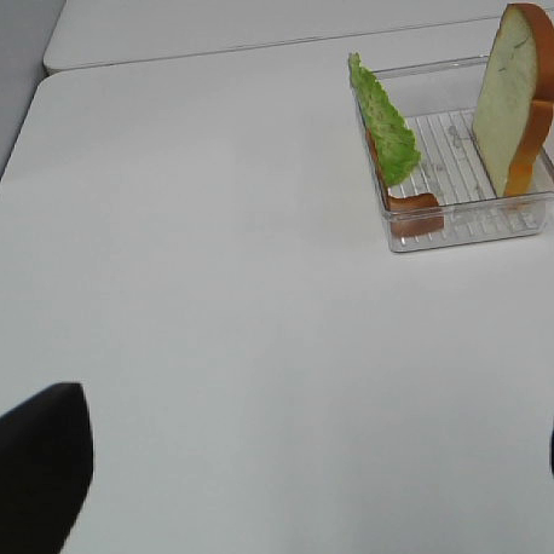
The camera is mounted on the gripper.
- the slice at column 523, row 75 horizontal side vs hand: right
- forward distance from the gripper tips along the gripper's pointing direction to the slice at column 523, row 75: 35.1 cm
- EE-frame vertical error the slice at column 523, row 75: 4.5 cm up
